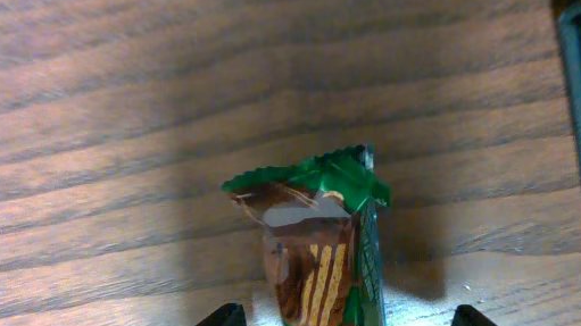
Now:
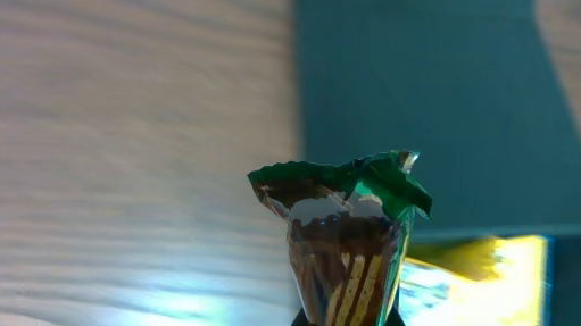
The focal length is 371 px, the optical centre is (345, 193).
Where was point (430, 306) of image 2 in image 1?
out of view
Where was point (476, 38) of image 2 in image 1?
out of view
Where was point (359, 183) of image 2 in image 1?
moved
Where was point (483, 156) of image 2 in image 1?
out of view
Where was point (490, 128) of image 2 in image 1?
out of view
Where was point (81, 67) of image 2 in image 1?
out of view
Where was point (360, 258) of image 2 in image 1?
moved
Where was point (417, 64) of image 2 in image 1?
out of view
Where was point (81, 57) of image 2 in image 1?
out of view
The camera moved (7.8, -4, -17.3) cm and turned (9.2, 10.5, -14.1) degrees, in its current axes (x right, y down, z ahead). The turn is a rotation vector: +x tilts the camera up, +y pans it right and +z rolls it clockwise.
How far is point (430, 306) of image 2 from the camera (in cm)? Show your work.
Same point in image 1: out of view, so can't triangulate
Depth by eye: about 24.6 cm
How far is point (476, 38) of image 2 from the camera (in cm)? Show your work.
Same point in image 1: out of view, so can't triangulate
Depth by eye: about 28.2 cm
